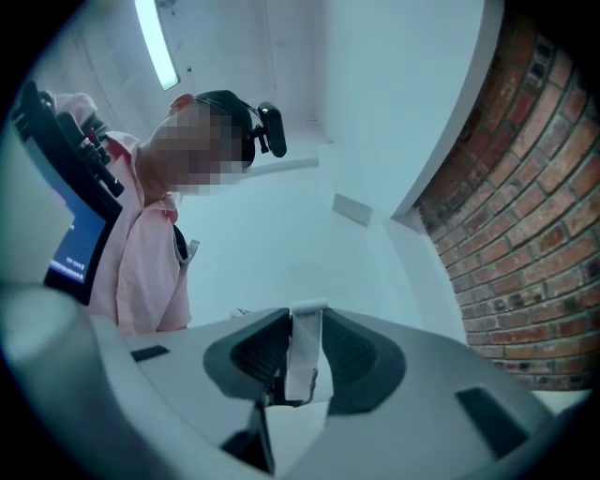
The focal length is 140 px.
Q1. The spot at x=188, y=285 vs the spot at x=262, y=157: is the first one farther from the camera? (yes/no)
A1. no

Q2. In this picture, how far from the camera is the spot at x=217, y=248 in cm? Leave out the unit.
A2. 74.0

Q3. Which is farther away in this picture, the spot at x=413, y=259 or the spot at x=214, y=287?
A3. spot at x=214, y=287

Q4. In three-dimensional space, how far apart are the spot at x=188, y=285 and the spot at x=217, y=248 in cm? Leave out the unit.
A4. 26.6

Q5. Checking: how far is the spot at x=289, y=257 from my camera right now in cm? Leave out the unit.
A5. 69.9

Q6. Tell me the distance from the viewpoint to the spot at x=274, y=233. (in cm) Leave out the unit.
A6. 76.9

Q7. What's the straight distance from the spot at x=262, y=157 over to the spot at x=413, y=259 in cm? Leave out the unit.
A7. 122.6

